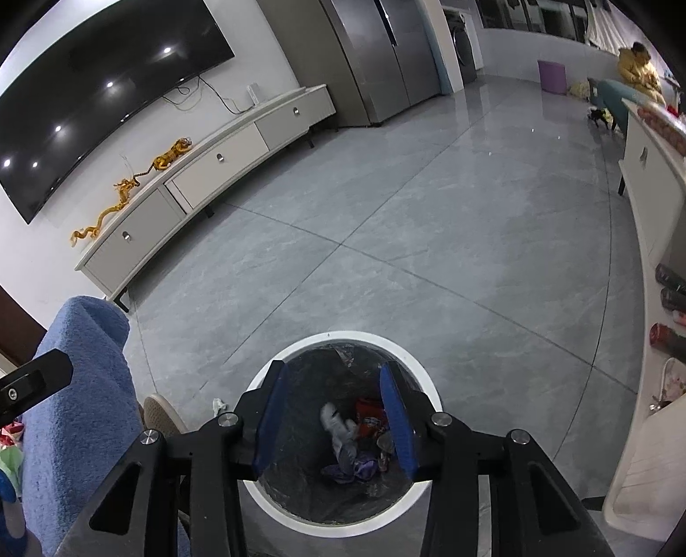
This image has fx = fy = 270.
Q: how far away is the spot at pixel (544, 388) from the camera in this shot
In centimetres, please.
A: Roughly 39.8 cm from the viewpoint.
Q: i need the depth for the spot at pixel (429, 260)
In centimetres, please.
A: 70.5 cm or so.
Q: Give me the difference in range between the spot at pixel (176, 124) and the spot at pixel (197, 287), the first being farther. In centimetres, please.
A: I'd say 18.8 cm.
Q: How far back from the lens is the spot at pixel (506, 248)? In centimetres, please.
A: Maybe 64.9 cm.
